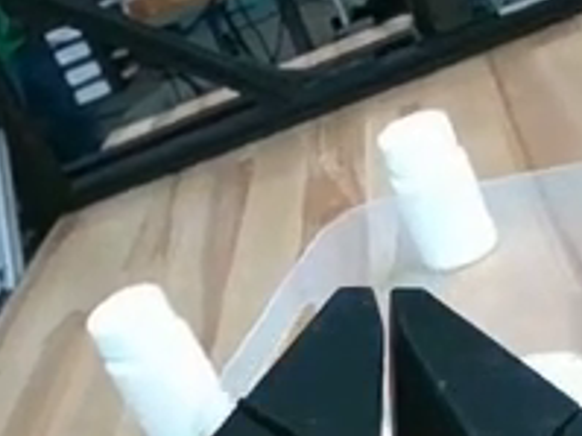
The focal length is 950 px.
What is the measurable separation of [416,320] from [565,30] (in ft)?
2.10

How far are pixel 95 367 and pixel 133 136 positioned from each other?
1.137ft

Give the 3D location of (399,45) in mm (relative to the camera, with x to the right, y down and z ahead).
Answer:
(88, -140, 765)

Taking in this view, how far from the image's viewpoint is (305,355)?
8.6cm

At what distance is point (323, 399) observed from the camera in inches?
3.01

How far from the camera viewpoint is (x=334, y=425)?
7.2cm

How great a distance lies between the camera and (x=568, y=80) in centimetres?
61.5

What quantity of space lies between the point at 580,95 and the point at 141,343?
32.3 centimetres

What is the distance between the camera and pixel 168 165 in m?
0.79

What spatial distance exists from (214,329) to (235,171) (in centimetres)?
22.1

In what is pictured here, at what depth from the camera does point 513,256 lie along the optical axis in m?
0.45

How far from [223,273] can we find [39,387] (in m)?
0.12

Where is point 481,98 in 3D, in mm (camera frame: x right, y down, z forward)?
(131, -83, 651)

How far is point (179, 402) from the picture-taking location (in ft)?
1.40

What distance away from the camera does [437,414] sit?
0.08 metres

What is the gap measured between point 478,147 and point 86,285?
0.923 ft

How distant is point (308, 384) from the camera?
3.11 inches

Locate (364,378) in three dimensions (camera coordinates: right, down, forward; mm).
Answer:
(6, 13, 81)
